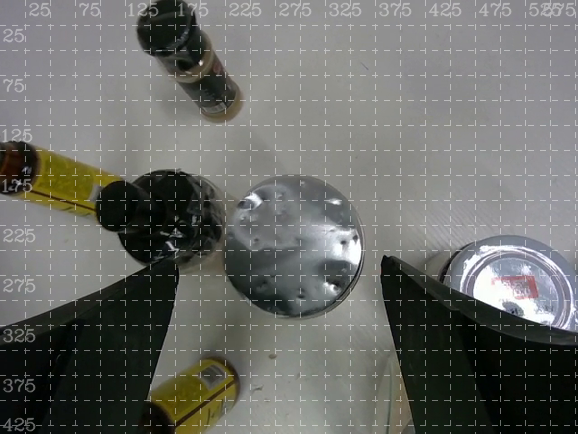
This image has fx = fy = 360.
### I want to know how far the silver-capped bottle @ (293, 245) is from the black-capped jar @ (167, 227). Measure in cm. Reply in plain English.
Best guess: 8.0 centimeters.

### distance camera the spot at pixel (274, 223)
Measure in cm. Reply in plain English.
14.0 centimeters from the camera.

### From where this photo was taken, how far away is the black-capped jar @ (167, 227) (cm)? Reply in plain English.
I'd estimate 18.3 centimeters.

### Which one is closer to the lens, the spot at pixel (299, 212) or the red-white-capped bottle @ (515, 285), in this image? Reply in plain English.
The spot at pixel (299, 212) is the nearer one.

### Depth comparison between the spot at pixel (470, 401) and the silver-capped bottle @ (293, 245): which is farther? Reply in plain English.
The silver-capped bottle @ (293, 245).

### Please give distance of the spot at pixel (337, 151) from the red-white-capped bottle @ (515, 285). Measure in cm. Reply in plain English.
Around 16.8 centimeters, point to point.

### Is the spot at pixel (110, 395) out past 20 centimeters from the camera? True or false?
false

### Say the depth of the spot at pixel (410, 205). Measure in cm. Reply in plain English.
It's 27.7 centimeters away.

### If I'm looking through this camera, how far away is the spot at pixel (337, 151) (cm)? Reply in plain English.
29.5 centimeters, roughly.

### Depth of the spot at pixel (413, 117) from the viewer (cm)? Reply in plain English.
Depth: 28.8 centimeters.

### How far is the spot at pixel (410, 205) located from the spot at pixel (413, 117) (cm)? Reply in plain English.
About 7.3 centimeters.

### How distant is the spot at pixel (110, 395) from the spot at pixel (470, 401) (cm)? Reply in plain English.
About 9.0 centimeters apart.

